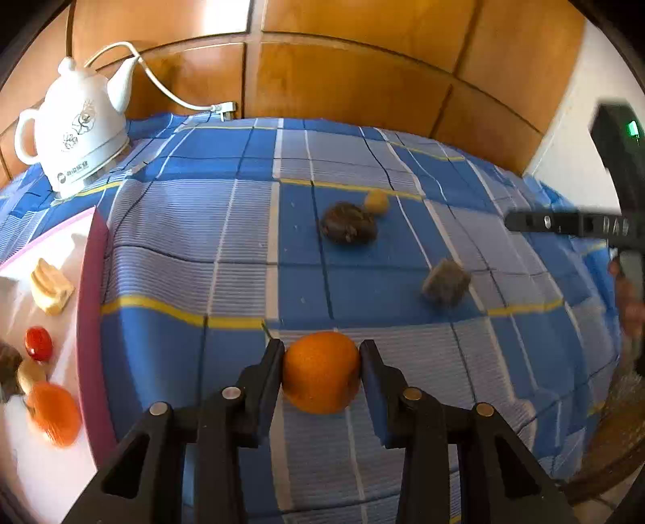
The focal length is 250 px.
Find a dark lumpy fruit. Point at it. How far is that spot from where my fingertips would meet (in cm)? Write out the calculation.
Where the fingertips would meet: at (320, 345), depth ~ 13.1 cm
Dark lumpy fruit: at (346, 222), depth ~ 18.3 cm
Forward = object depth - fingertip depth = 18.3 - 13.1 = 5.2 cm
Right of the fingertips ~ 1.9 cm
Down from the fingertips ~ -7.9 cm
Distance = sqrt(forward**2 + right**2 + down**2) = sqrt(5.2**2 + 1.9**2 + (-7.9)**2) = 9.6 cm
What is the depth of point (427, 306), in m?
0.176
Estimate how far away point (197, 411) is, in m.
0.070
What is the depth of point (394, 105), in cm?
37.6
